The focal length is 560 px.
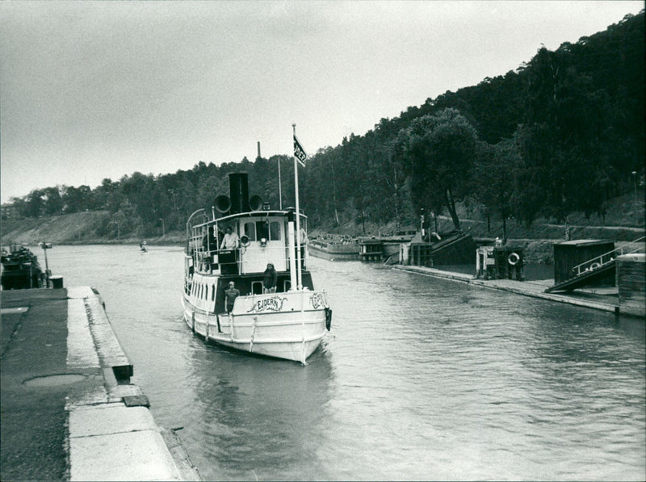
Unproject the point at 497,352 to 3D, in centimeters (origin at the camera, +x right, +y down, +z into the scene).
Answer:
(630, 403, 2044)

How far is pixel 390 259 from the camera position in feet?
217

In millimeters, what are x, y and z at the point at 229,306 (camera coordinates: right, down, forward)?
(-3473, 2435, 21016)

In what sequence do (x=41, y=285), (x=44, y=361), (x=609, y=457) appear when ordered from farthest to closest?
(x=41, y=285)
(x=44, y=361)
(x=609, y=457)

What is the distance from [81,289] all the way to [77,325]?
1732 cm

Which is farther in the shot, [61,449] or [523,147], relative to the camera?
[523,147]

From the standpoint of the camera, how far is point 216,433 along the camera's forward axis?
1338 centimetres

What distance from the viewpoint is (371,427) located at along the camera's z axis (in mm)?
13438

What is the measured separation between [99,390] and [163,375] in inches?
302

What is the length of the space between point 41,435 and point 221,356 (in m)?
12.5

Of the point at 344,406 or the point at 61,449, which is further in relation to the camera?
the point at 344,406

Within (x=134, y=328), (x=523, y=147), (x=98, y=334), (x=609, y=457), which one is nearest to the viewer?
(x=609, y=457)

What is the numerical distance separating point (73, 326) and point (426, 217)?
197 ft

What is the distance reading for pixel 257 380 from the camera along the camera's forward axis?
17.9m

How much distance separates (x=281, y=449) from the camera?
12.2m

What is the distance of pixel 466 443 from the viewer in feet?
39.9

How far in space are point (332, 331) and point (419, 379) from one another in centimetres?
897

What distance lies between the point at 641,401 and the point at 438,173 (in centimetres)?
5551

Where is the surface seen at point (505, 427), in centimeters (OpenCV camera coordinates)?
(422, 430, 1302)

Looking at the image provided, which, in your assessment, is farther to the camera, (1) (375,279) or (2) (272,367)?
(1) (375,279)

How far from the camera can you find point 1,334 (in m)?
17.0

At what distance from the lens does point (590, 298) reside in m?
29.6

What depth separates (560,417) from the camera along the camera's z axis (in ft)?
44.7
